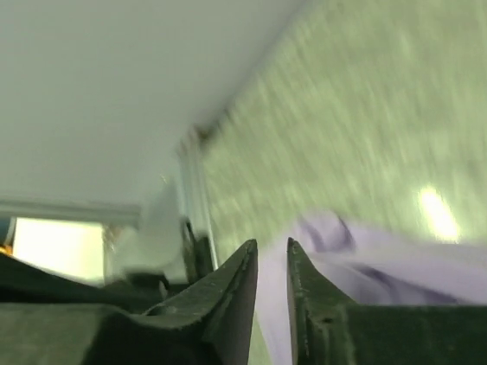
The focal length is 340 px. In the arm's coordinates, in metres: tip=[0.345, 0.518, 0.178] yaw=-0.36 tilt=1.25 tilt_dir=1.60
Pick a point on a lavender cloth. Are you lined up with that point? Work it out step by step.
Lavender cloth: pixel (381, 268)
Spot straight below the gripper: (442, 257)
Offset right in the picture ≈ -0.051 m
Offset up in the picture ≈ -0.007 m
Picture right, in the arm's axes = (cos(yaw), sin(yaw)) = (cos(-0.36), sin(-0.36)) = (0.936, -0.352)
Picture up, in the arm's axes = (-sin(yaw), cos(yaw)) = (0.352, 0.936)
Move = offset right · picture right + offset up · picture up = -0.051 · (0.936, -0.352) + (-0.007) · (0.352, 0.936) = (-0.050, 0.011) m
Target = tip + move = (0.345, 0.518) + (-0.050, 0.011) = (0.295, 0.529) m
Length of the move = √((-0.050)² + 0.011²) = 0.051 m
Lined up (within 0.02 m)? 0.051 ≥ 0.02, so no
